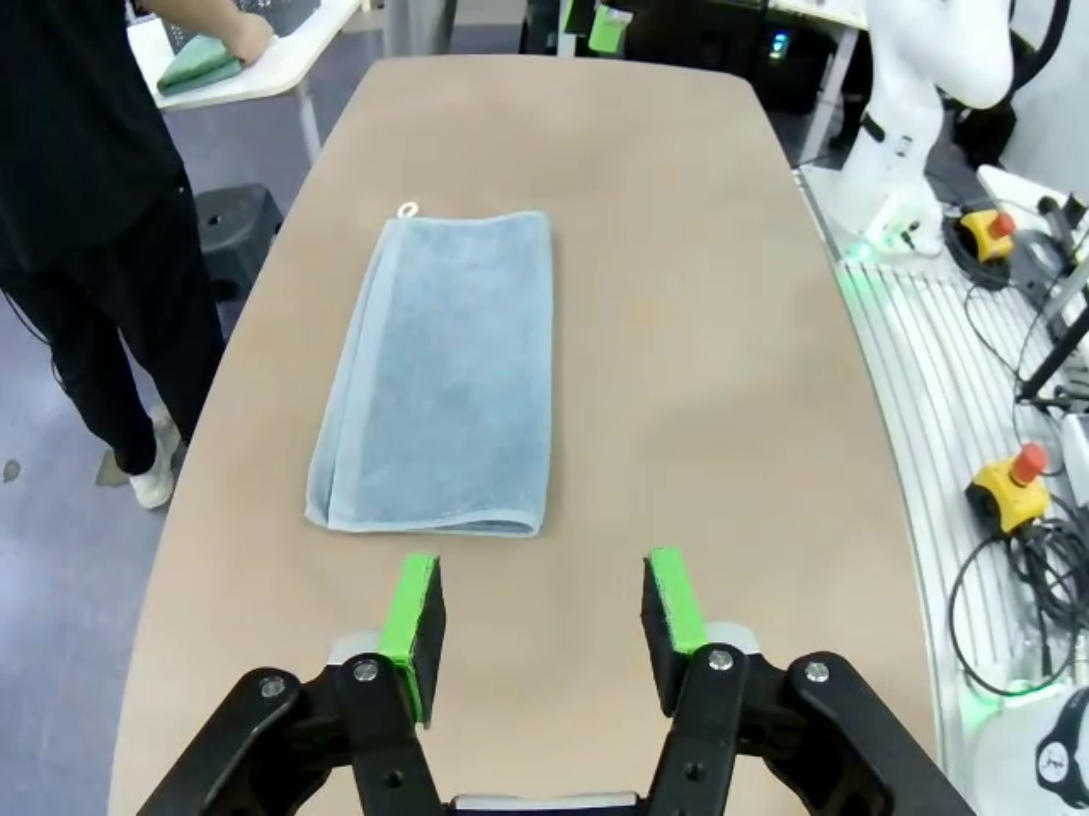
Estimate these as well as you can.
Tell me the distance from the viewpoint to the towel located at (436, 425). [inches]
18.8 inches.
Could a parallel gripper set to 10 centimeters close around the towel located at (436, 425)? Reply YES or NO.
NO.
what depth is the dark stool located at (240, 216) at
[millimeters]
1345 millimeters.
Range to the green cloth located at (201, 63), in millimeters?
821 millimeters.
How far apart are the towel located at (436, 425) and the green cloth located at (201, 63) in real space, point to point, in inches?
34.2 inches.
